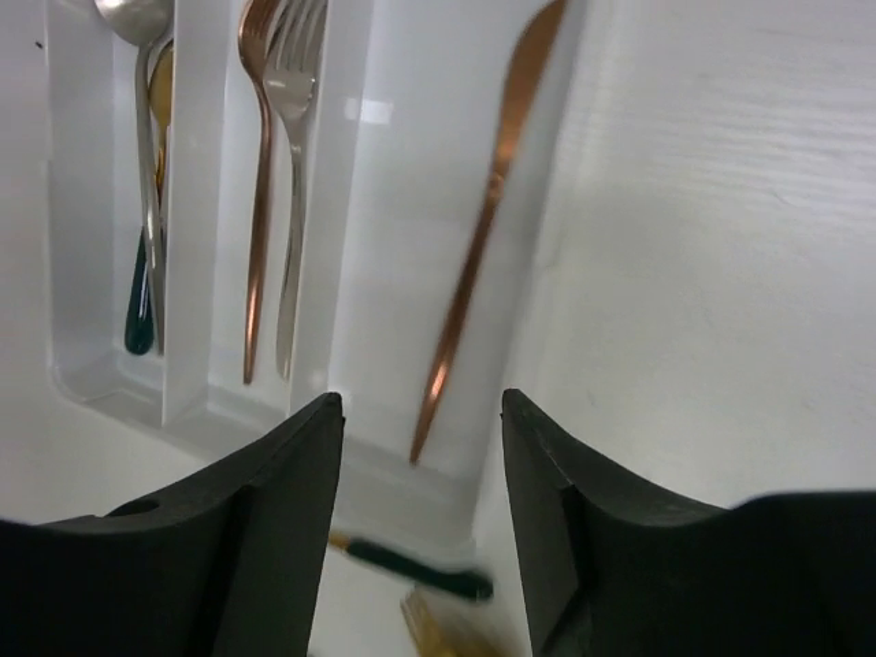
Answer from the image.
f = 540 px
Suppose the picture is drawn on a screen starting at its bottom row. Which shows up first, the silver fork at (x=296, y=44) or the green handle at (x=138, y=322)?
[1] the green handle
[2] the silver fork
1
Cropping away the half of the image with the silver fork at (x=296, y=44), which half would be kept, right or left?
[1] left
[2] right
2
If a curtain were drawn across the photo starting from the right edge, would the gold fork at (x=253, y=40) be hidden before the centre is?
[1] yes
[2] no
2
Would shoving the green handle leftward bring it closer to the middle of the picture?
[1] yes
[2] no
2
